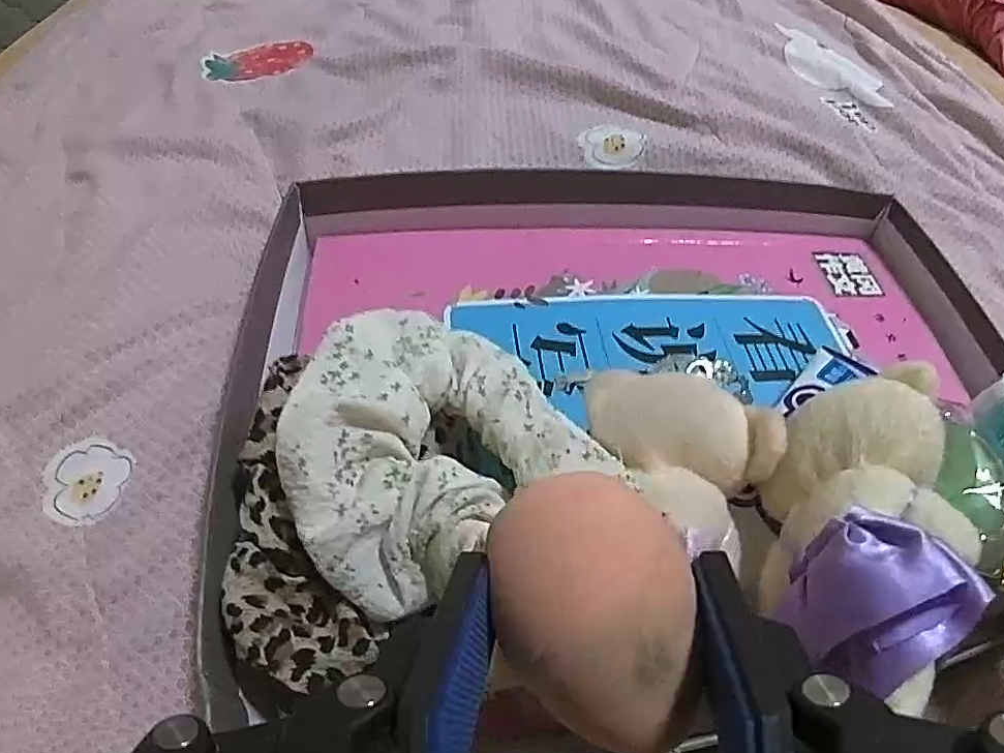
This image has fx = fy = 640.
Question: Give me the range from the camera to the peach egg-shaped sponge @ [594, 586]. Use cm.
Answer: Approximately 10.0 cm.

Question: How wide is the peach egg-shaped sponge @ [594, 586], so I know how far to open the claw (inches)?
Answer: Approximately 1.3 in.

